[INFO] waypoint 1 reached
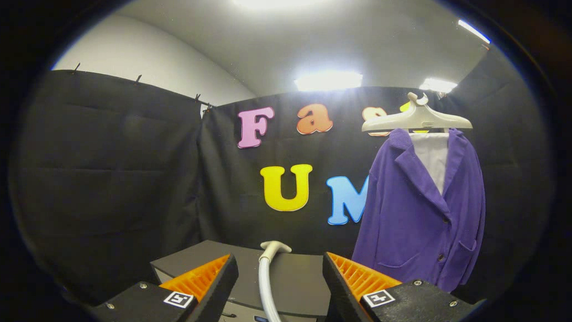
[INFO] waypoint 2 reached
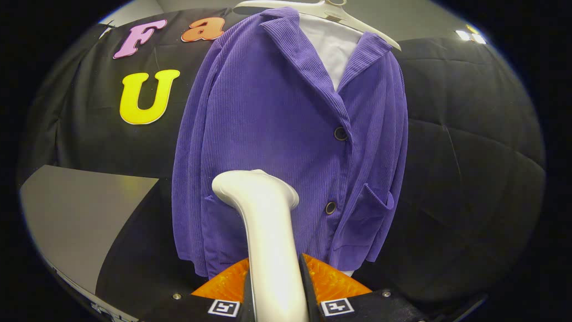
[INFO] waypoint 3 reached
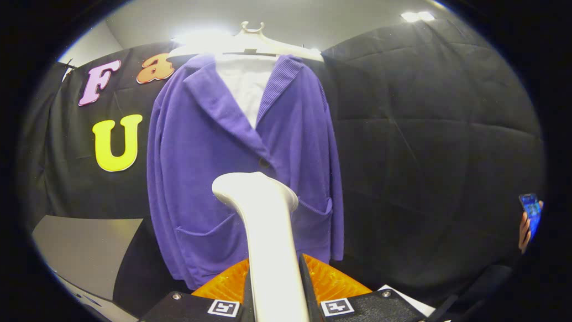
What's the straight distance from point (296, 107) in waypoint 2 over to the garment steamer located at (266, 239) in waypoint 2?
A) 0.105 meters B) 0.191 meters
B
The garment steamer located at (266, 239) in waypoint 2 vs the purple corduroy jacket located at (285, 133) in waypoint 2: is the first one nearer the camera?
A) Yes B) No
A
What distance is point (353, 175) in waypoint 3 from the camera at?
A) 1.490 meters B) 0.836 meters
B
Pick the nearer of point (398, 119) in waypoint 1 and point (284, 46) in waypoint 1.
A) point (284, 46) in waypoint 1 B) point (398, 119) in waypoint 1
B
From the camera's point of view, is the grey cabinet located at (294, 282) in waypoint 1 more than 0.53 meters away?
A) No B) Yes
A
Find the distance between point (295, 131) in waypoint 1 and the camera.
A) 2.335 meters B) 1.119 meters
B
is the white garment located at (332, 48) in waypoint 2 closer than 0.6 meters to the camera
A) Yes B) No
A
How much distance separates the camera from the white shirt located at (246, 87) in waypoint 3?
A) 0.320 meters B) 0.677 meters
A
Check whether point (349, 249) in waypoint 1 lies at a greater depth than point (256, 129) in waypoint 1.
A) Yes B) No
B
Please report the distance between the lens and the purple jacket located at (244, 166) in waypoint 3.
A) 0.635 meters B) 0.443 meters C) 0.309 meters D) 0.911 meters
C
